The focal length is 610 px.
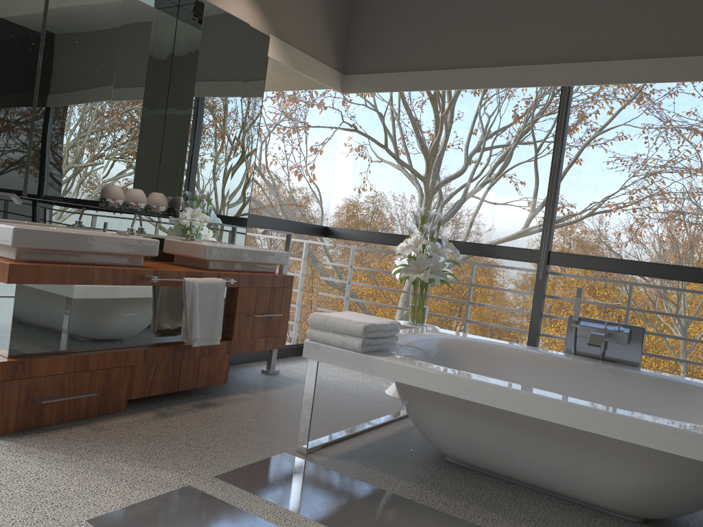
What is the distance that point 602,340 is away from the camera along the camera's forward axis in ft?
10.3

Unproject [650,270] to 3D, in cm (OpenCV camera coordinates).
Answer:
(184, 8, 374)

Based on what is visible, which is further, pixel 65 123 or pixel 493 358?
pixel 493 358

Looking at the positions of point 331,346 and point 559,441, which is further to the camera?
point 331,346

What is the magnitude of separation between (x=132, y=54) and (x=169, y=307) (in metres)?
1.53

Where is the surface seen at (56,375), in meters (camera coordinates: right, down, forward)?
(-1.29, 0.52, 2.67)

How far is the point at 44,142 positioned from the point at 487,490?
2.60 metres

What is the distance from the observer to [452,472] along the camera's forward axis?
2729 millimetres

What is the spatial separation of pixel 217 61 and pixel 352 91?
142cm

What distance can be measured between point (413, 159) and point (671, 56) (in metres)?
3.61

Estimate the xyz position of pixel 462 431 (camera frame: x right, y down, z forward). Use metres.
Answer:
(0.48, 0.75, 2.63)

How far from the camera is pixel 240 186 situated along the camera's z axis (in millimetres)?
4139

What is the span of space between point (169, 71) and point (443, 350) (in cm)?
240

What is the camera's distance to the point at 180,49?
3779mm

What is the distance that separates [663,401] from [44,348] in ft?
9.48

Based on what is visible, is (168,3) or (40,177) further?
(168,3)

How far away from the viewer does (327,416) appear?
3.36 m

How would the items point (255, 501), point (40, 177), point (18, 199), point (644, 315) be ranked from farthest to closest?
point (644, 315), point (40, 177), point (18, 199), point (255, 501)

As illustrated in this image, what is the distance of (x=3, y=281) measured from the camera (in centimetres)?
246

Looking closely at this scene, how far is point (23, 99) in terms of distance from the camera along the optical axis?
2.87m

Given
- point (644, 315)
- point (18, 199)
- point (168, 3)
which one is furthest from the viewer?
point (644, 315)

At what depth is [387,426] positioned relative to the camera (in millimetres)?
3310

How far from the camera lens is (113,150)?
3.54m
